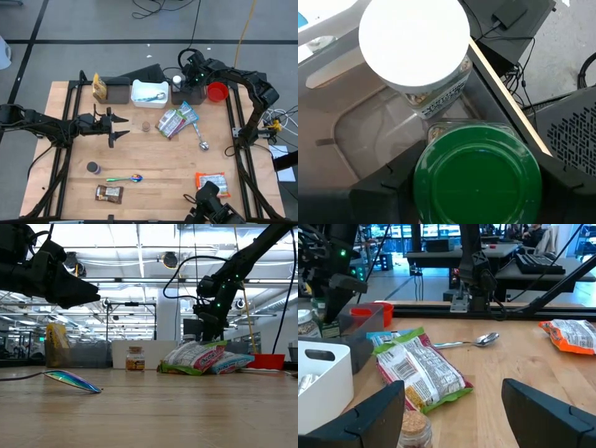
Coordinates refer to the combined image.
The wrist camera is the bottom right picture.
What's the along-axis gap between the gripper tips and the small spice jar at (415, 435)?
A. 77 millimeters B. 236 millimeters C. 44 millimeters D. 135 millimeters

A. 77 millimeters

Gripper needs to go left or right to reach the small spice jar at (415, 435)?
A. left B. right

A. left

